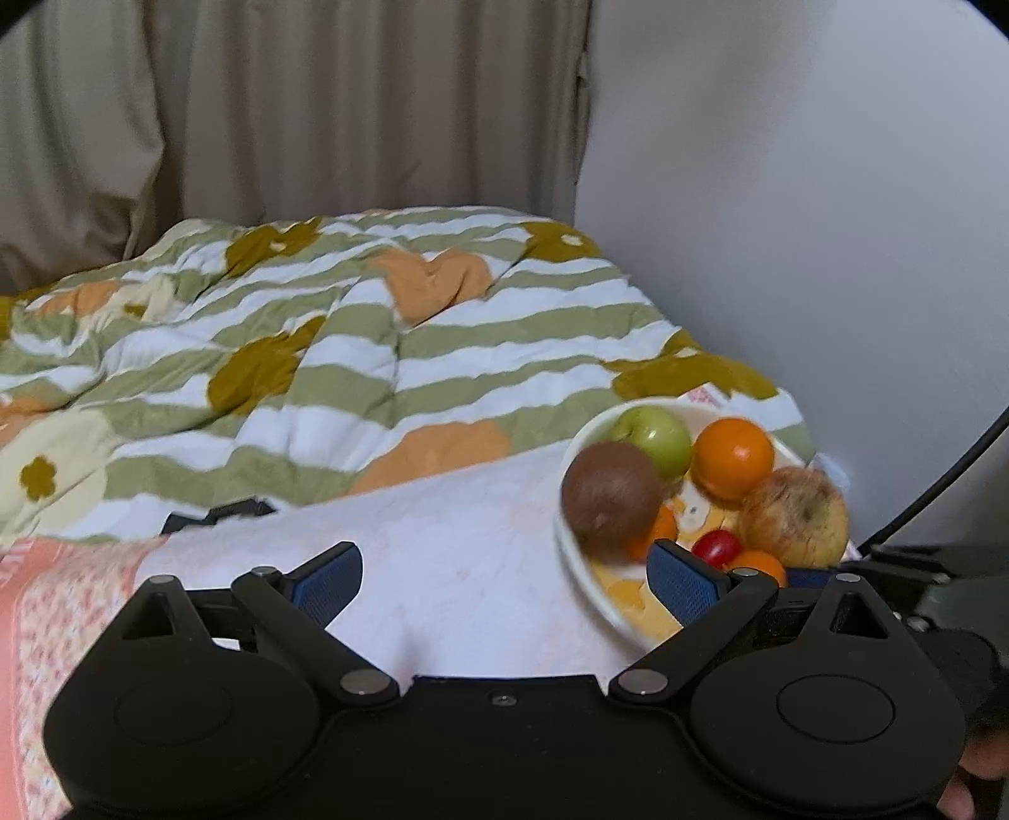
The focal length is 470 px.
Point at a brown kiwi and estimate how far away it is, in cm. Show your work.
Position in the image: (611, 488)
Edge pixels: (607, 441), (615, 546)
Size in the image = sqrt((615 - 607)**2 + (546 - 441)**2) = 105 px
True size ~ 5.5 cm
Depth = focal length * true size / size in the image = 470 * 5.5 / 105 = 24.6 cm
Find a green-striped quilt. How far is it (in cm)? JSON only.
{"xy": [320, 360], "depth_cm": 57.1}
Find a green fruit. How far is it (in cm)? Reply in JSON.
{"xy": [649, 428], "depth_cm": 27.3}
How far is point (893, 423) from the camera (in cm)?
55.9
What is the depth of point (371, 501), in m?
0.30
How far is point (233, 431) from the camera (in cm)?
54.3
